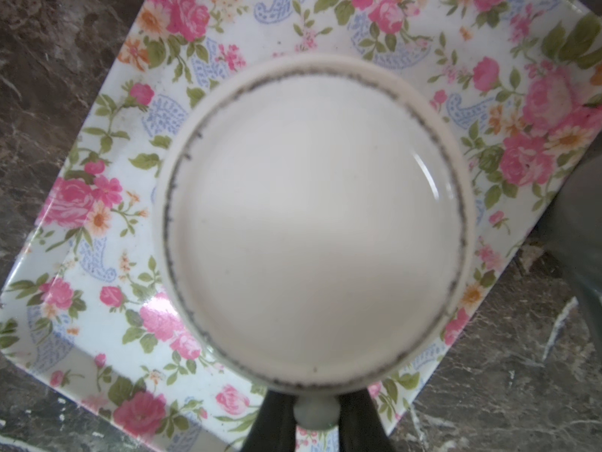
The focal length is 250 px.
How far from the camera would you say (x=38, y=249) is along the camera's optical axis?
143 millimetres

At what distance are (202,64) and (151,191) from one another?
0.070 meters

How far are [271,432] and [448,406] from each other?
145 millimetres

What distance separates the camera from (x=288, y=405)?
6.8 centimetres

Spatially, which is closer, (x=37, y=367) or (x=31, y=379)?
(x=37, y=367)

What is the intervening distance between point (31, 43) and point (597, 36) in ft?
0.946

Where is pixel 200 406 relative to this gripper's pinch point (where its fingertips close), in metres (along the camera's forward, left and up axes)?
(0.064, 0.066, -0.052)

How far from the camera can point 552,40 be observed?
11.9 cm

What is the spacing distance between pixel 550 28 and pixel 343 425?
18.8 cm

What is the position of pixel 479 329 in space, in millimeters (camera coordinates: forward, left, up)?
(143, -107, -58)

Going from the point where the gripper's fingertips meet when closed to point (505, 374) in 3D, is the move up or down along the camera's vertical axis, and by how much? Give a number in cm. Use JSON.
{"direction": "down", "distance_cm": 3.5}

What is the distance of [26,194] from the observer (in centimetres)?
15.6

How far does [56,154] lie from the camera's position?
15.2cm

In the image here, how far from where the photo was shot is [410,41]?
0.418ft

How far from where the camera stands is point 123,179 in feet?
0.484

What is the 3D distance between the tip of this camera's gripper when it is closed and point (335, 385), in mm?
35

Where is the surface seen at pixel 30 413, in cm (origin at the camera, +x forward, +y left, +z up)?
(17.1, 16.8, -10.9)

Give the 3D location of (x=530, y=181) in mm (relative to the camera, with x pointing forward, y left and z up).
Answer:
(126, -123, 23)

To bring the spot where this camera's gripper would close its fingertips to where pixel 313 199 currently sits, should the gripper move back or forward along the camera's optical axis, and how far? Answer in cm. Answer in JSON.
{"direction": "back", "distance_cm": 3.5}

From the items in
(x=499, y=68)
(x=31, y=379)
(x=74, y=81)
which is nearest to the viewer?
(x=499, y=68)

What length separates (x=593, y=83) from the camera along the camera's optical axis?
0.385 ft

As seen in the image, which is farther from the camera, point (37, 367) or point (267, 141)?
point (37, 367)

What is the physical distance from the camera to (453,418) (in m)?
0.150

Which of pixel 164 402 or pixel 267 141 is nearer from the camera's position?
pixel 267 141

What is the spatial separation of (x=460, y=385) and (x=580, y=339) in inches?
2.98

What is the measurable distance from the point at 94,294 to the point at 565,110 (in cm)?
28.0

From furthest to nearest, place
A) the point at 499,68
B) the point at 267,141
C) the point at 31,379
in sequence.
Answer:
the point at 31,379 > the point at 499,68 > the point at 267,141
